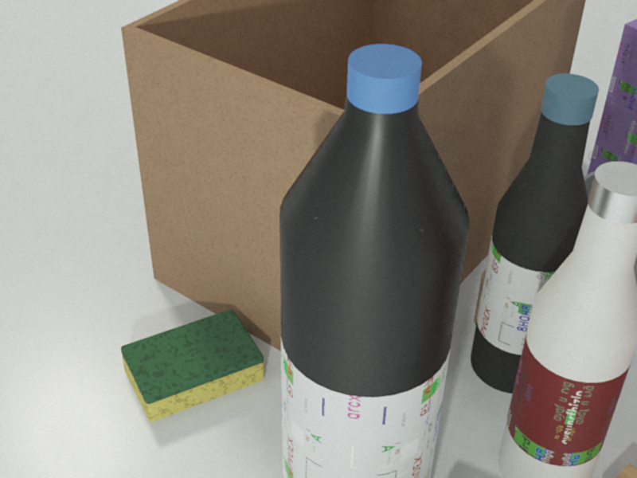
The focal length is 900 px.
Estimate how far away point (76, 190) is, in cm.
81.9
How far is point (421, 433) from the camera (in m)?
0.466
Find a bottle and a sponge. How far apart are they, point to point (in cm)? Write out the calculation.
Bottle: pixel (533, 228), depth ≈ 55.1 cm
Sponge: pixel (192, 364), depth ≈ 62.1 cm
Gap across the image ≈ 23.9 cm
Depth gap = 62.1 - 55.1 = 7.0 cm
Straight-line distance = √(gap across the image² + depth gap²) = √(23.9² + 7.0²) = 24.9 cm
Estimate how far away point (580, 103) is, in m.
0.506
